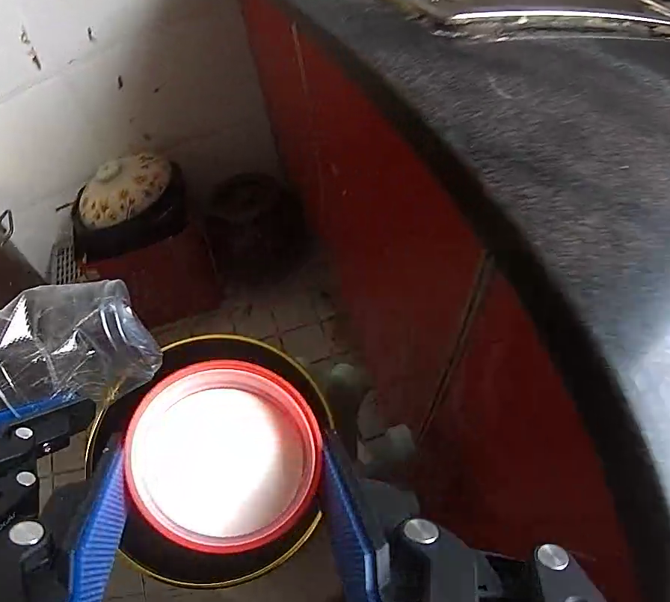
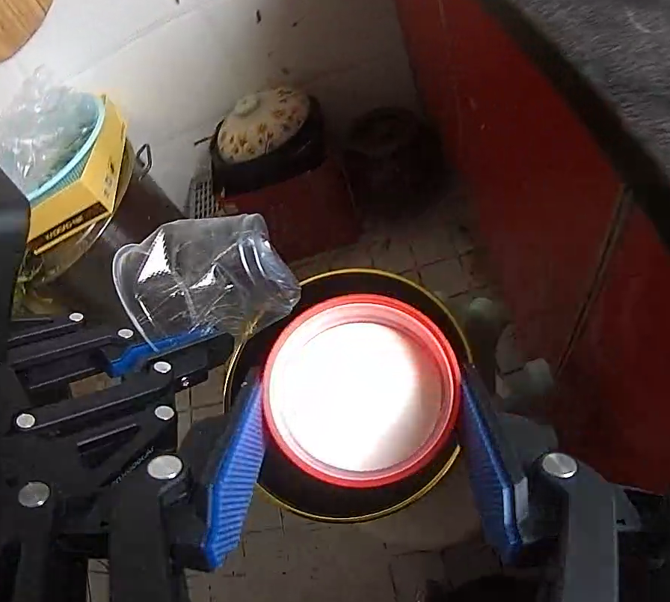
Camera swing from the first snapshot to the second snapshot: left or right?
left
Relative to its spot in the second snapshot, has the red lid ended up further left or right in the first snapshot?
left
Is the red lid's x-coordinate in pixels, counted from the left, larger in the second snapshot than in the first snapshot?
yes
